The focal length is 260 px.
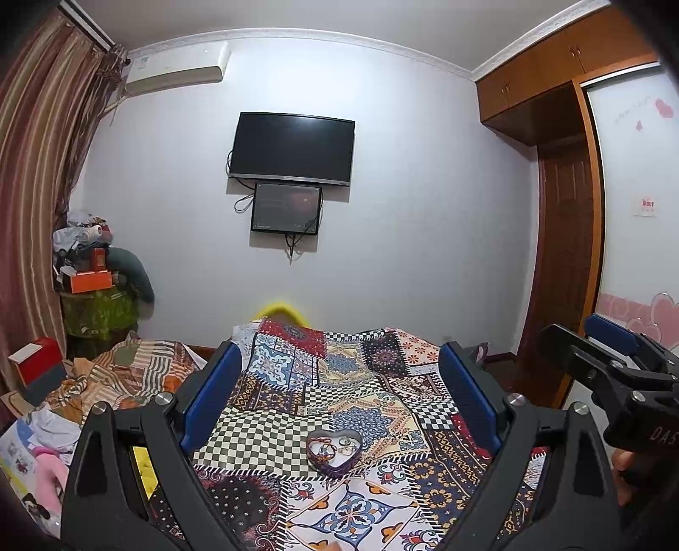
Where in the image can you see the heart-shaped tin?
(333, 452)

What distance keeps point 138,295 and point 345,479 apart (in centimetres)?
167.4

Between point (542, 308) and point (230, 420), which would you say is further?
point (542, 308)

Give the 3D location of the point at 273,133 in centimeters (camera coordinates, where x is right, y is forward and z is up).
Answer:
(-40.5, 137.4, 84.3)

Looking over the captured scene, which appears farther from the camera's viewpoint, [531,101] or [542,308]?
[542,308]

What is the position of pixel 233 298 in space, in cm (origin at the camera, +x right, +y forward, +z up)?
(-67.3, 154.5, -16.0)

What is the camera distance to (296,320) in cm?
161.4

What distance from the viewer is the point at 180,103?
4.173 ft

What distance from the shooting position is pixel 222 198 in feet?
4.742

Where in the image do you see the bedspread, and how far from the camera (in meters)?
(364, 381), 0.685 meters

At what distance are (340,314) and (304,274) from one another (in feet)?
1.169

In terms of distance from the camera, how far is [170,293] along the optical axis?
1459mm

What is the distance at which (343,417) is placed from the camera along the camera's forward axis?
1.611 feet

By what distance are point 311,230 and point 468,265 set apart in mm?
1179

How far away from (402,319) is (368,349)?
864mm

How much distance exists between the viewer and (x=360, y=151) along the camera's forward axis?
154.4 cm

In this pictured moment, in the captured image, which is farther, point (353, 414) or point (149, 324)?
point (149, 324)

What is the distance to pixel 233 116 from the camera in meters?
1.369

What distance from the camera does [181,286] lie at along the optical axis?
4.816 ft
